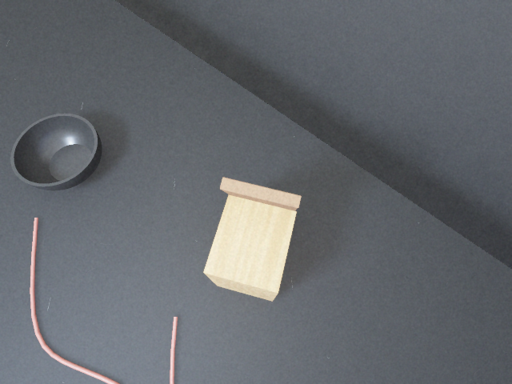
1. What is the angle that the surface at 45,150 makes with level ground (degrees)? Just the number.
43
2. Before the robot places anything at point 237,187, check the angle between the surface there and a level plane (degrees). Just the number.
18
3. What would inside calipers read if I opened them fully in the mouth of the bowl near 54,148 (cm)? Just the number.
9.5
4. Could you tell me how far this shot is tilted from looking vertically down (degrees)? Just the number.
23
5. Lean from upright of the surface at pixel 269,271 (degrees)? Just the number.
90
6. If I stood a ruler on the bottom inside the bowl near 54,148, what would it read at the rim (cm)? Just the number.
3.6
